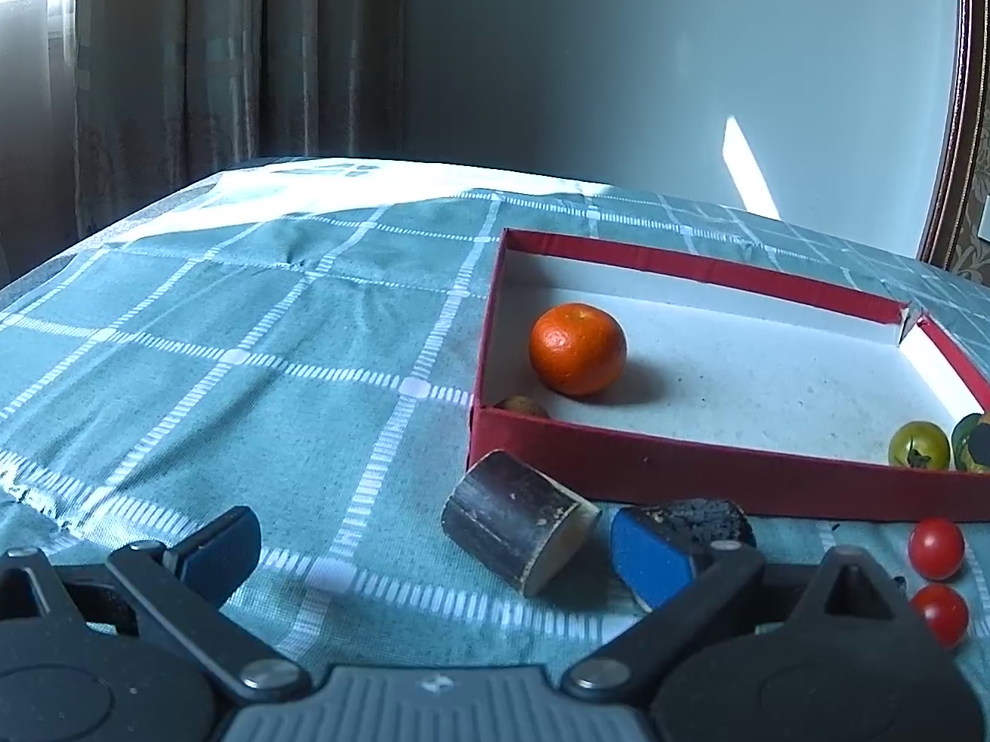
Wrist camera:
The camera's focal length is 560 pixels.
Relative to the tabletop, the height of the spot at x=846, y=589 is 72 millimetres.
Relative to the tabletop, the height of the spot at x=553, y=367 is 17 millimetres.
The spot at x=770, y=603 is 64 millimetres above the tabletop.
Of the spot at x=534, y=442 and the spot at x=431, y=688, the spot at x=534, y=442 is lower.
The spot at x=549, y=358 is 20 millimetres above the tabletop.
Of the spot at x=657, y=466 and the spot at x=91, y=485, the spot at x=91, y=485 is lower.
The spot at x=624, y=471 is 18 millimetres above the tabletop.
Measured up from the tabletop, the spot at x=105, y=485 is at 0 millimetres.
